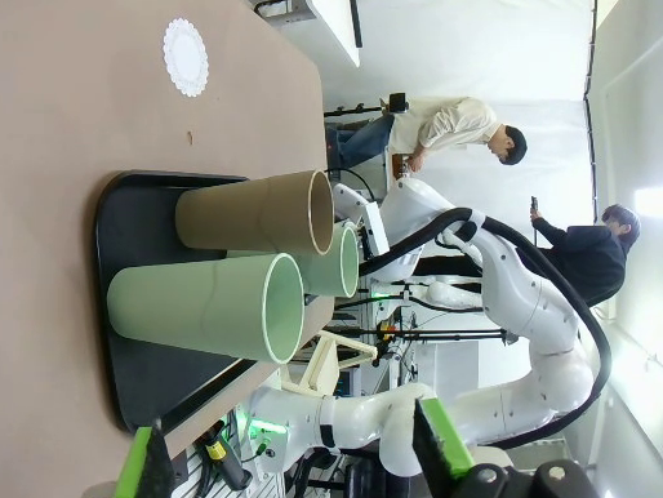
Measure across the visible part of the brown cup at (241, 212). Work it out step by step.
True size ≈ 16.3 cm
Edge pixels: (176, 212), (333, 212)
Size in pixels = 333 − 176 = 157 px
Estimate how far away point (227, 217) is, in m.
0.445
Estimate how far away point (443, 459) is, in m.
0.097
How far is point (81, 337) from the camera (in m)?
0.354
